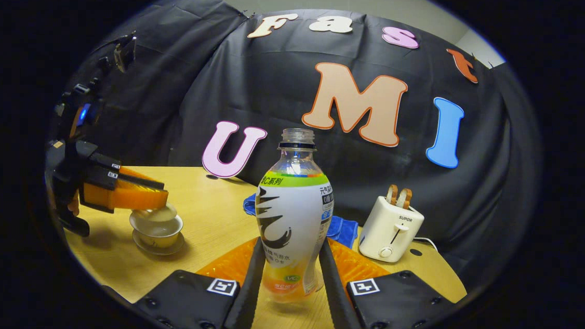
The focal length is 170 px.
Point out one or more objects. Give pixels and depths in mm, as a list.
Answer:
- bottle [294, 221]: 103 mm
- lid [155, 214]: 158 mm

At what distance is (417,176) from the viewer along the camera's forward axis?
0.518 meters

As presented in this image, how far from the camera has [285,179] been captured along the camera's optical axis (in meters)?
0.111

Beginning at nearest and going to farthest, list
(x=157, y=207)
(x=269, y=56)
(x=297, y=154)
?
(x=297, y=154) → (x=157, y=207) → (x=269, y=56)

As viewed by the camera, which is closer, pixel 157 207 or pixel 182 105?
pixel 157 207

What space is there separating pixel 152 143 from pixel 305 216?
3.344ft

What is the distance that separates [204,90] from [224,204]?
30.02 inches

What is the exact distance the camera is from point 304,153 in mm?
130

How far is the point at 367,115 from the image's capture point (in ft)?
1.804

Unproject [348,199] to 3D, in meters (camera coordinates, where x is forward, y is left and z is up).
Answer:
(0.620, -0.224, -0.158)

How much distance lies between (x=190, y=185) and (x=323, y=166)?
52.0cm

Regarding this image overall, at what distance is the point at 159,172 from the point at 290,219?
67.7 cm

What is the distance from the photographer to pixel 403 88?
1.597ft

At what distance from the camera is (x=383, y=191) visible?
1.869 ft

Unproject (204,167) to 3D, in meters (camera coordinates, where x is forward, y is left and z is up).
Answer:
(0.754, 0.439, -0.016)

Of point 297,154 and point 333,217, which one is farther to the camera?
point 333,217

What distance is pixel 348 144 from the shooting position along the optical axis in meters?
0.595

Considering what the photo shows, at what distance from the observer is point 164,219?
0.168 metres
